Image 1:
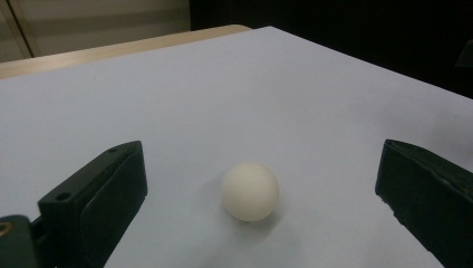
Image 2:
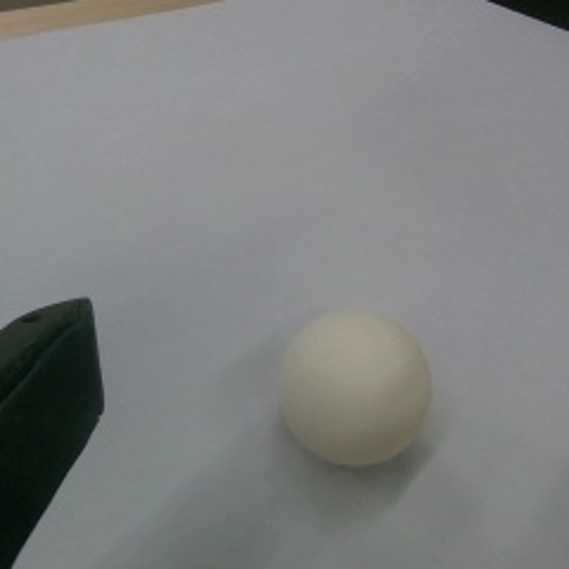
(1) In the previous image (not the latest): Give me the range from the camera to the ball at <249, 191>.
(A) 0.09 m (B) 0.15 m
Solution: B
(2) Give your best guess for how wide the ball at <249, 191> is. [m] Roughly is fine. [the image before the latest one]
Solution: 0.04 m
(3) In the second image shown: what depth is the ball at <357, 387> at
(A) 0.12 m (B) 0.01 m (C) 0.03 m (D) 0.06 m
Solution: A
